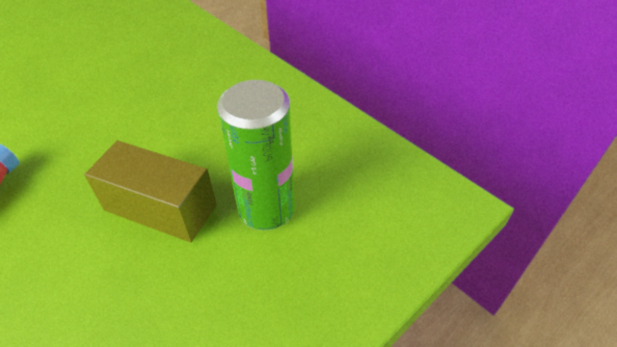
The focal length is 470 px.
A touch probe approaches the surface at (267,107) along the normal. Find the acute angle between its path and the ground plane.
90 degrees.
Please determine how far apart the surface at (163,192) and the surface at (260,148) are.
10 cm.
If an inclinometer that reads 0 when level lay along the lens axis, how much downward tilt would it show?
49 degrees.
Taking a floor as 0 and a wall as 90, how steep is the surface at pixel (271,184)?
90 degrees.
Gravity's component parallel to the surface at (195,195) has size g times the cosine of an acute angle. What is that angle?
1 degree.
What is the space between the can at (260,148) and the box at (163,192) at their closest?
2 cm.
